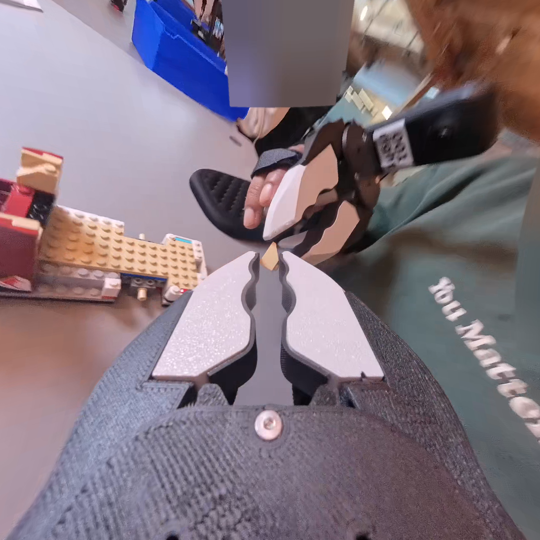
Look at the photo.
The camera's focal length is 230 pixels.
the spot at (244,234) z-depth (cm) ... 30.6
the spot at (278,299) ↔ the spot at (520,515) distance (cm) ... 23.3
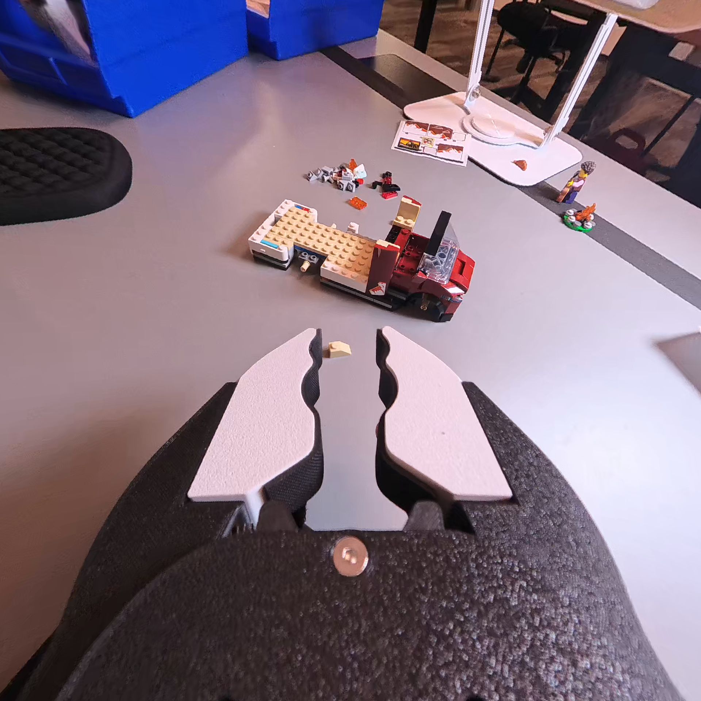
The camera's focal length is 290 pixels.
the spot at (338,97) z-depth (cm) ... 43.6
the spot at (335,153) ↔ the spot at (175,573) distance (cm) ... 41.7
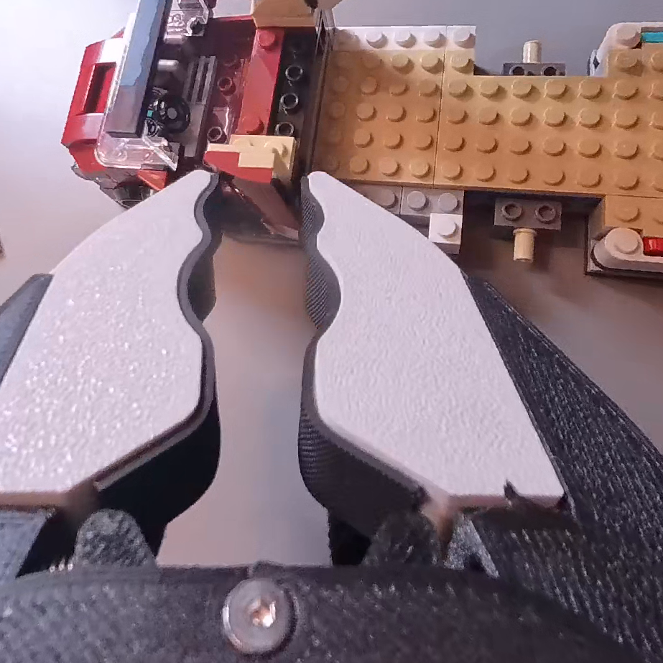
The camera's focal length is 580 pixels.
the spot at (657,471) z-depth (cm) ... 7.6
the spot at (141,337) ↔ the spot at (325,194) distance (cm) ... 5.1
